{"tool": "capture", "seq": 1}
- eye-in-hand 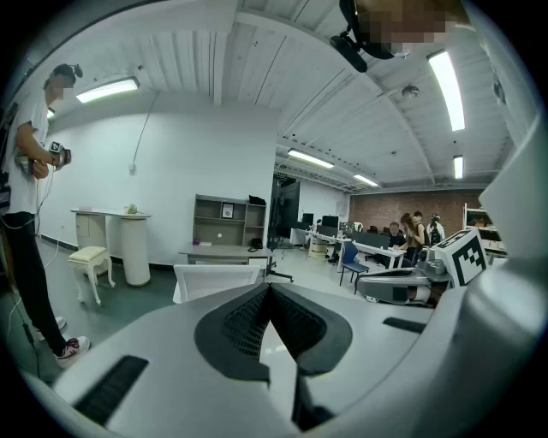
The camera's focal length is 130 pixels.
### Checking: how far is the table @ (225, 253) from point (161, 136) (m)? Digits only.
1.74

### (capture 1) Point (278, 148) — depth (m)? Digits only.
2.98

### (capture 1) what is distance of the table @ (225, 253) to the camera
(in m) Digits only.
1.30

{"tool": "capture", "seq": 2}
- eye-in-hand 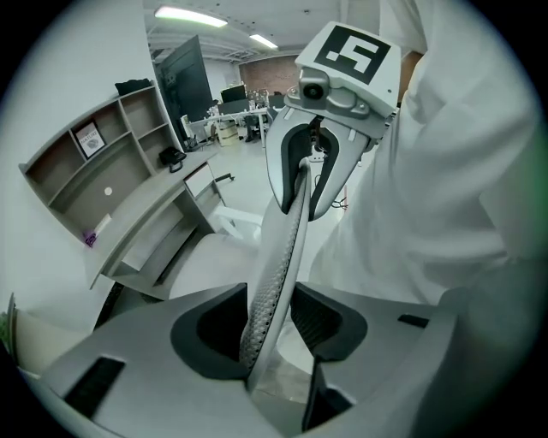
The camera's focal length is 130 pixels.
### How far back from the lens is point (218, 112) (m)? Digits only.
2.27

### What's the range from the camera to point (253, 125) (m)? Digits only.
2.68

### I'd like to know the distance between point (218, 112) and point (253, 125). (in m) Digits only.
0.85

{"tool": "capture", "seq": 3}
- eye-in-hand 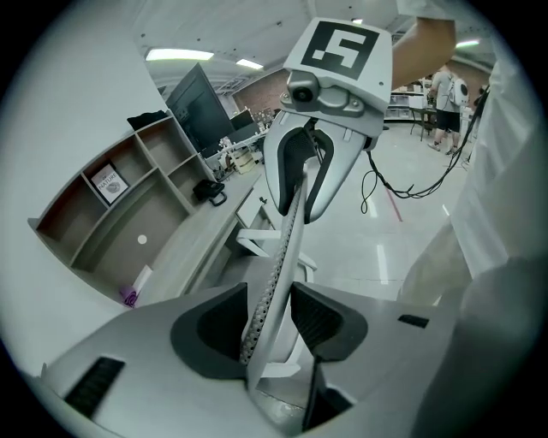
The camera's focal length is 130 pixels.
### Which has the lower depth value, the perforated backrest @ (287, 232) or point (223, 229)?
perforated backrest @ (287, 232)

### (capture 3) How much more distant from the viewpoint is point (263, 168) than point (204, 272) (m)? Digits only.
2.53

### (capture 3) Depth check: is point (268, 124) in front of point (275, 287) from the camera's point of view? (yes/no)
no

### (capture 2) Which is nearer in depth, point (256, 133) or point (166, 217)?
point (166, 217)

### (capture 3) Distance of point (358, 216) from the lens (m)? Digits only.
1.08

